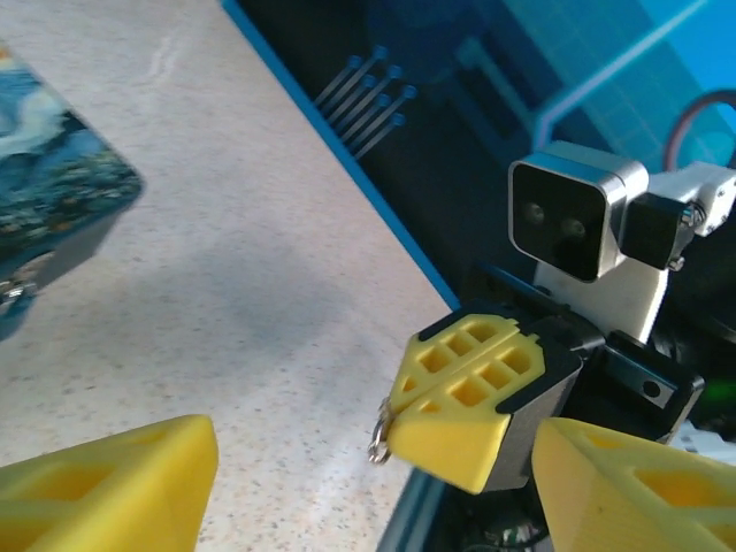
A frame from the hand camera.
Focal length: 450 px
Prompt: I want to know how far the spot at pixel (667, 496) is from the spot at pixel (177, 409). Use mm. A rough figure will do. Write numbers in words.
Response: Two hundred eighty-eight millimetres

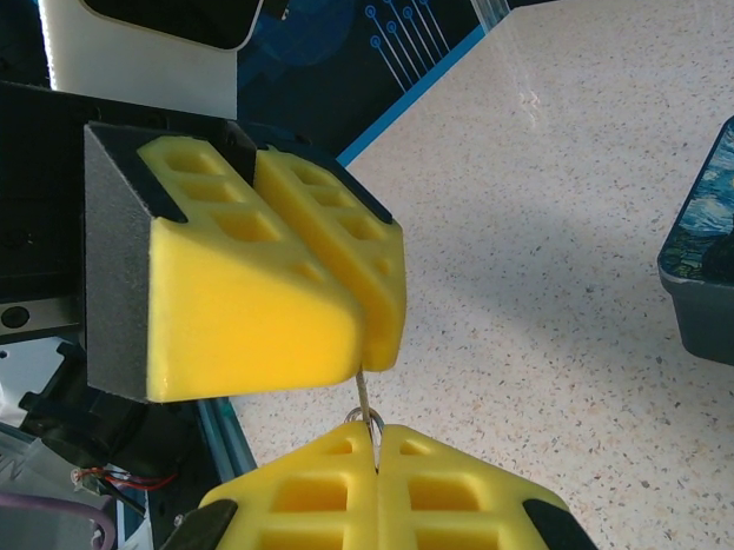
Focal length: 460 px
Prompt: I want to know how far the spot at pixel (661, 438) is from the spot at pixel (672, 351). Use mm. A rough figure will do. Write numbers in words.
Response: Fifty-five millimetres

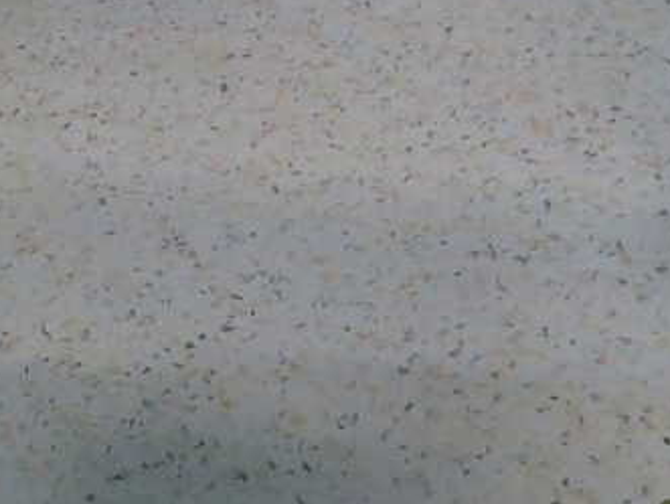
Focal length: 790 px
Prompt: I want to know how far the spot at pixel (35, 205) is from the spot at pixel (539, 436). Use mm. A rough figure will do. Write numbers in words.
Response: One hundred seventy-nine millimetres

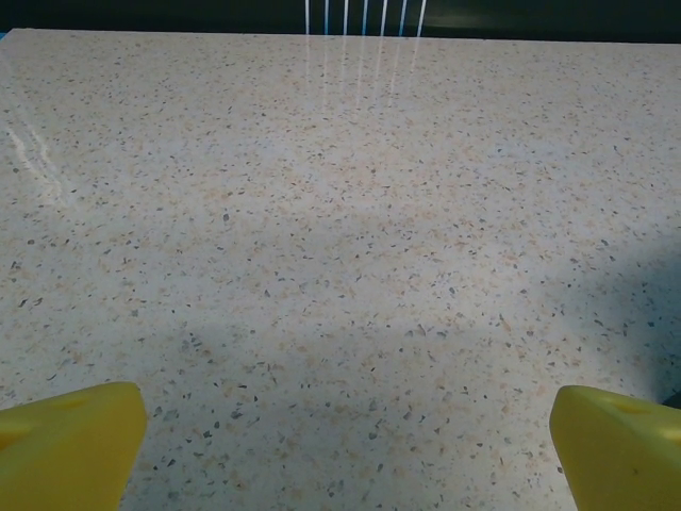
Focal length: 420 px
Prompt: I want to know how far the spot at pixel (364, 167) is from the spot at pixel (370, 16). Use mm. A rough figure will do. Write numbers in words.
Response: Two hundred twenty-five millimetres

